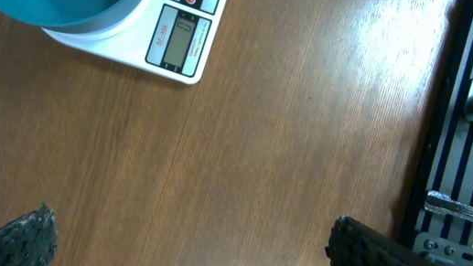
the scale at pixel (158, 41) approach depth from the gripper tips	25.5 centimeters
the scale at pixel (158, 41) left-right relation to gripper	left
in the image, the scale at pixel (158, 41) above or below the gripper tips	above
